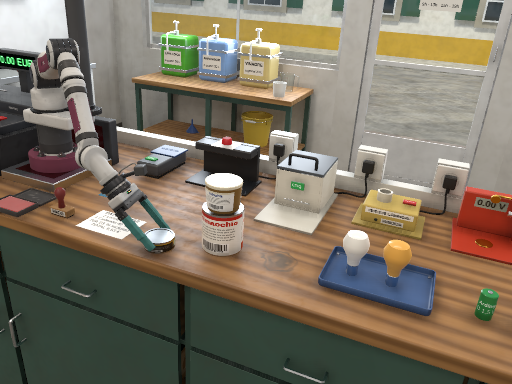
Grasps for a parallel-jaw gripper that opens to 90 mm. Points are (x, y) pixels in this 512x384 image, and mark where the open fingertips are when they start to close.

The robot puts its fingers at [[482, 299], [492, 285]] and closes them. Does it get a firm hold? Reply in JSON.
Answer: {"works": false, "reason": "finger_hits_object"}

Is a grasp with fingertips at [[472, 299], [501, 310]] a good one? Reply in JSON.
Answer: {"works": true}

